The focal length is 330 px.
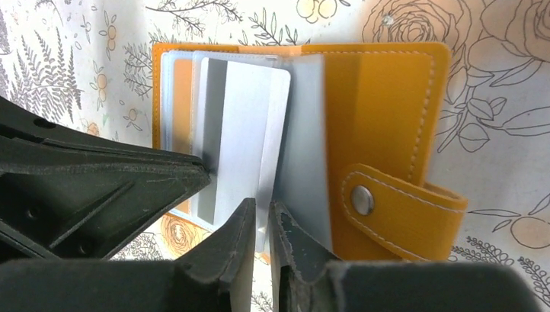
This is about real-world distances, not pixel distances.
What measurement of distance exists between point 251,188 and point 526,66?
4.41 inches

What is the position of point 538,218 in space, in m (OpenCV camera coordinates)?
(0.085, 0.020, 0.108)

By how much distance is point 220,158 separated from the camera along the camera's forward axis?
0.164m

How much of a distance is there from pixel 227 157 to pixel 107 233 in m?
0.075

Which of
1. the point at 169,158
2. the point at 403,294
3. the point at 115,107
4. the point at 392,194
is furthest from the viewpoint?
the point at 115,107

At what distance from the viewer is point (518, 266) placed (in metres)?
0.112

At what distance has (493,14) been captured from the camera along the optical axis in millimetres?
108

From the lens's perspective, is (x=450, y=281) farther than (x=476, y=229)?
No

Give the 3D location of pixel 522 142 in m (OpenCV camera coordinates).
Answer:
(0.080, -0.004, 0.108)

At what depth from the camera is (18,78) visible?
1.052ft

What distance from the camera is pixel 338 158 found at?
0.134 metres

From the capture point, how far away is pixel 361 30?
0.433 feet

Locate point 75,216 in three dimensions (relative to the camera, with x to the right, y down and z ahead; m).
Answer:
(-0.097, 0.029, 0.155)

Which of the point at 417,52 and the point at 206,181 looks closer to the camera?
the point at 417,52

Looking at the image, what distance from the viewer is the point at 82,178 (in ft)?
0.482

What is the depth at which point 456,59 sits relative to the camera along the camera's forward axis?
0.115 meters

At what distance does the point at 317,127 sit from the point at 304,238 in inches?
1.97

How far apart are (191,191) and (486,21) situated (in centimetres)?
13.8

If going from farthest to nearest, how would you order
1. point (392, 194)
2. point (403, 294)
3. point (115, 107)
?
point (115, 107), point (392, 194), point (403, 294)

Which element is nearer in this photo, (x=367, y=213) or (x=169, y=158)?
(x=367, y=213)

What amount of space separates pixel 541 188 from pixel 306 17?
10.6 cm

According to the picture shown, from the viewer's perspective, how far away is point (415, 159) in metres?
0.115

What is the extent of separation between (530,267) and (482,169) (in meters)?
0.035
